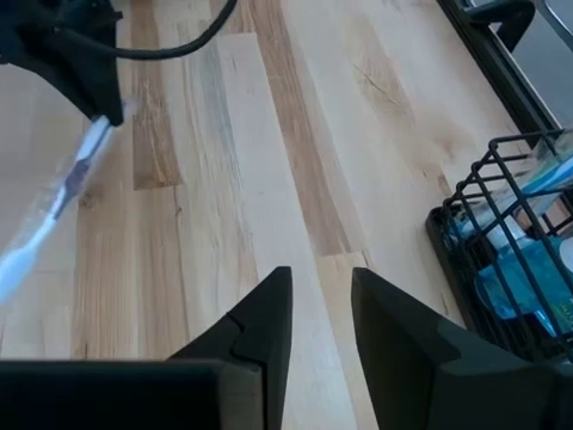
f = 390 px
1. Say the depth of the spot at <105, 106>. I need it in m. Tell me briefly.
0.290 m from the camera.
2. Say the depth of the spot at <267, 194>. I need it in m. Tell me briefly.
0.322 m from the camera.
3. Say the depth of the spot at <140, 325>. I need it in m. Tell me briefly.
0.265 m from the camera.
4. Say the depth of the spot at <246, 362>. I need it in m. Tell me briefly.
0.057 m from the camera.
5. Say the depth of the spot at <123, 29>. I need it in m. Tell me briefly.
0.410 m from the camera.
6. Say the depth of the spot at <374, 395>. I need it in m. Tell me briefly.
0.086 m from the camera.
